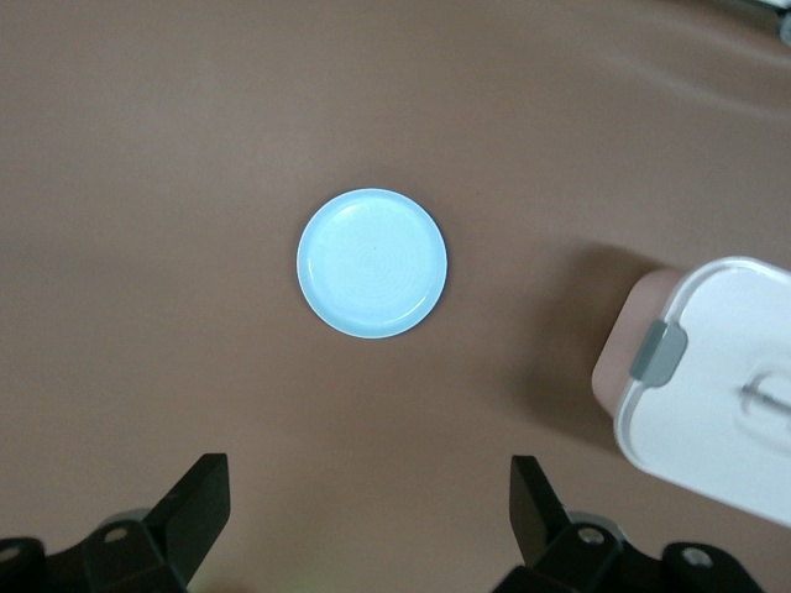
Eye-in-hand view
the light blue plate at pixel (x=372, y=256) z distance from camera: 60.5 cm
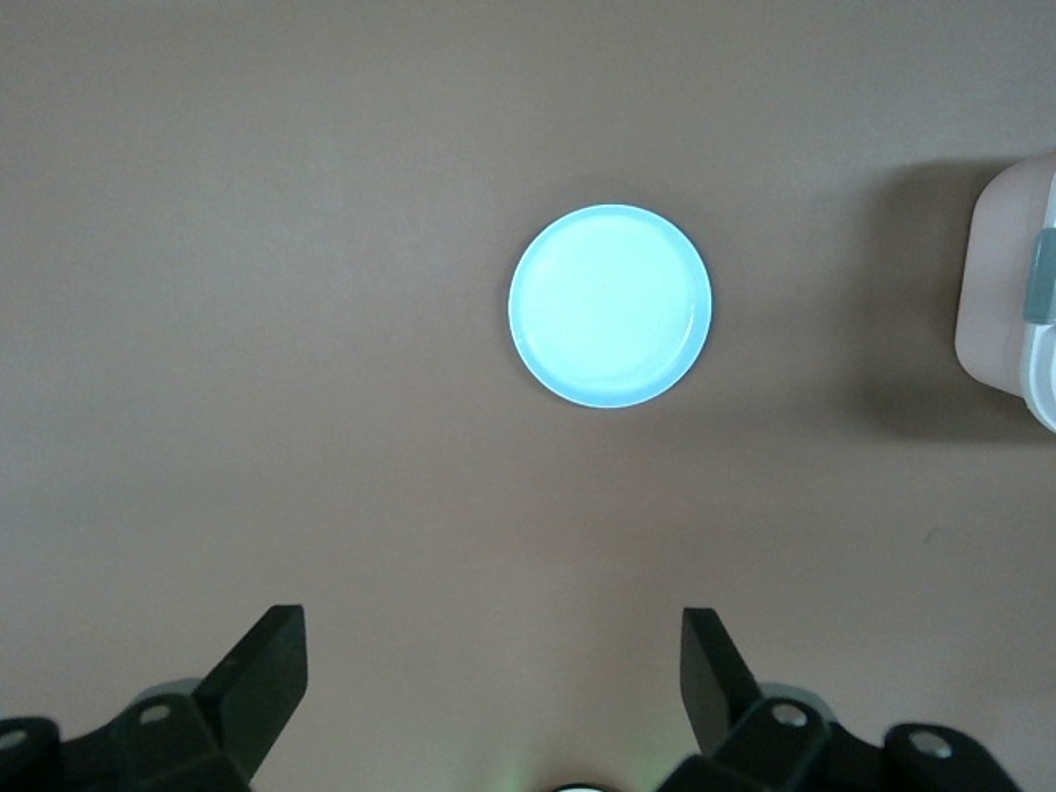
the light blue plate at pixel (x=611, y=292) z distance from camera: 59.8 cm
